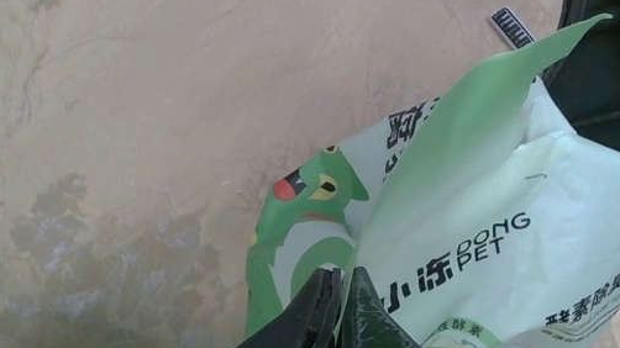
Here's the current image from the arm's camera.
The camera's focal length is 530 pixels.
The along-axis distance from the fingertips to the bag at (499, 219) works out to 37mm.
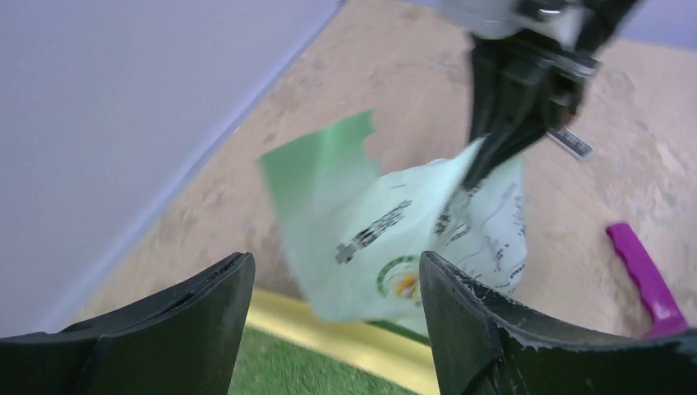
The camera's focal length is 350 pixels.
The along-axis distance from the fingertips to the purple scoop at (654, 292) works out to 82mm.
